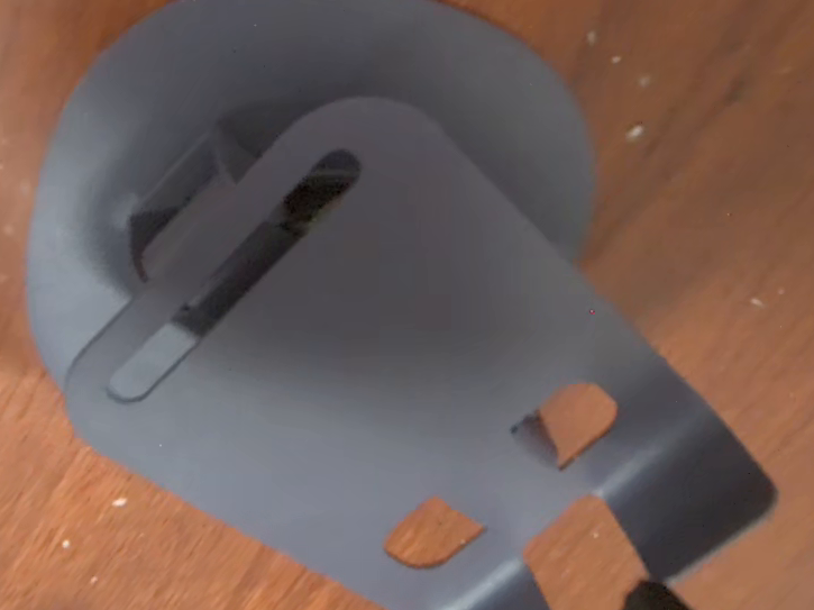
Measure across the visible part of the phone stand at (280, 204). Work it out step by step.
Real span ≈ 9.4 cm
Endpoints: (145, 20), (530, 544)
Span in the image = sqrt((530 - 145)^2 + (544 - 20)^2) = 650 px
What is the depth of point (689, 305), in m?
0.132
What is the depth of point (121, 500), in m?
0.134
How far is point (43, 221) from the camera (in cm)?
10.4
